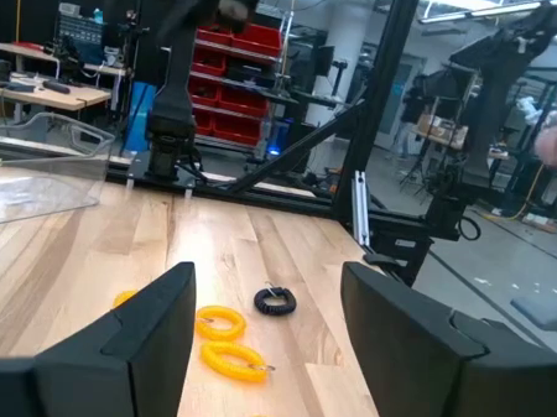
(1) Tell me if the orange spring keychain @ <211, 312> is further right than the fingers. Answer yes or no.
Solution: no
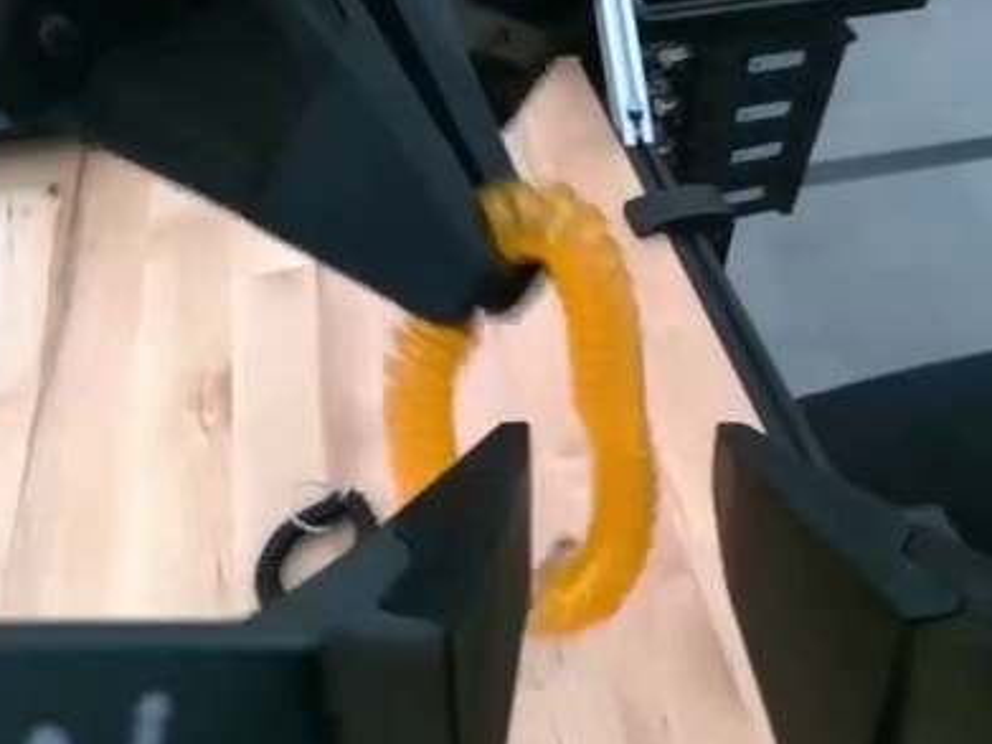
(2) Tell me if the orange spring keychain is further right than the fingers. Answer yes or no.
Solution: no
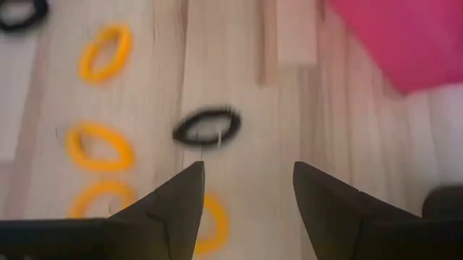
(3) Tell me if the pink bin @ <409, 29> is further right than the fingers. Answer yes or no.
Solution: yes
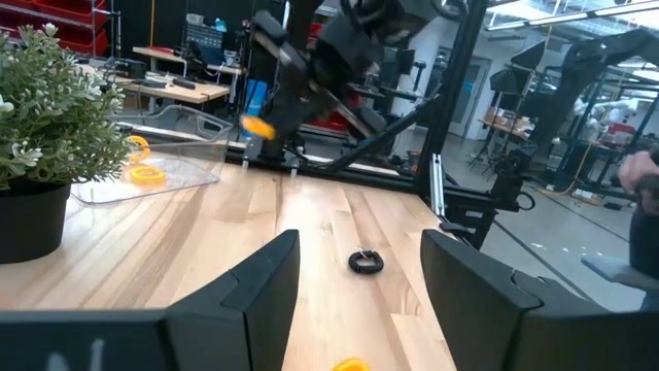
(4) Tell me if the black spring keychain @ <365, 254> is further right than the fingers. Answer yes or no.
Solution: yes
